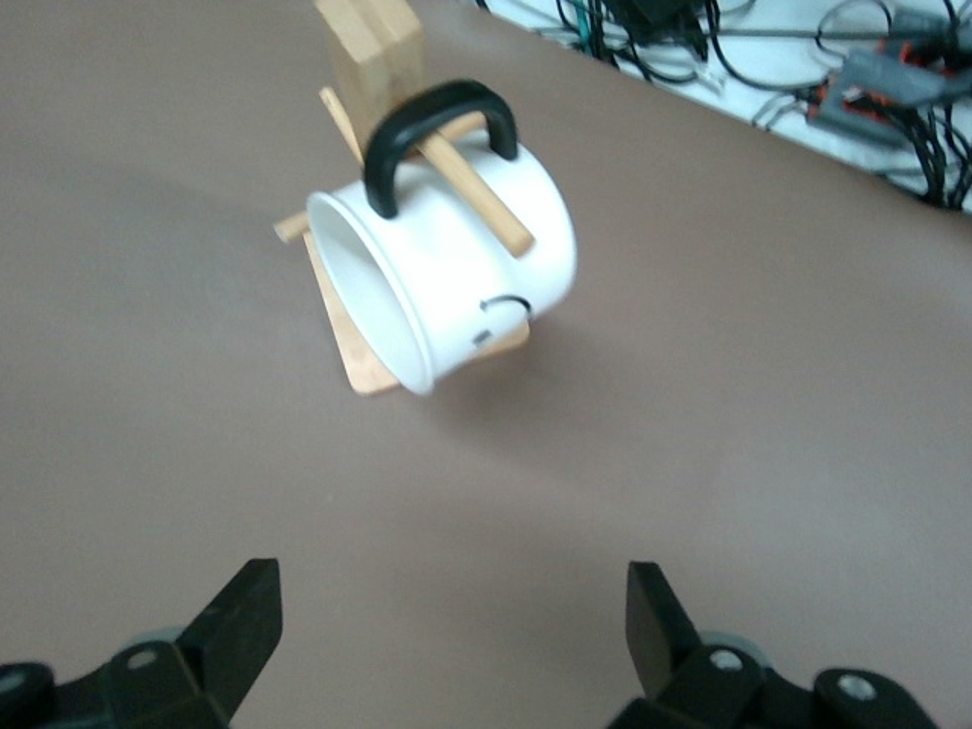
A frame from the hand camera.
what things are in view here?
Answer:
there's a white mug with a black handle on a wooden rack, a brownish tabletop, a tangle of dark cables with some grey devices, and two black gripper fingers.
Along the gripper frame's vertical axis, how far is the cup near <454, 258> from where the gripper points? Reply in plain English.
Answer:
The TCP, moving up or down in the tool frame to center on the cup near <454, 258>, needs to go 0.100 m up.
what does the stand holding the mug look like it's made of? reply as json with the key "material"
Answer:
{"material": "wood"}
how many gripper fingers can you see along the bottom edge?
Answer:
two of them
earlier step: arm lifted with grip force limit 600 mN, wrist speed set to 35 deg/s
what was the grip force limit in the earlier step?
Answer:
the grip force limit was 600 mN.
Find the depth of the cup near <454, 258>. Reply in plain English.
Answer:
The range from the camera to the cup near <454, 258> is 0.231 m.
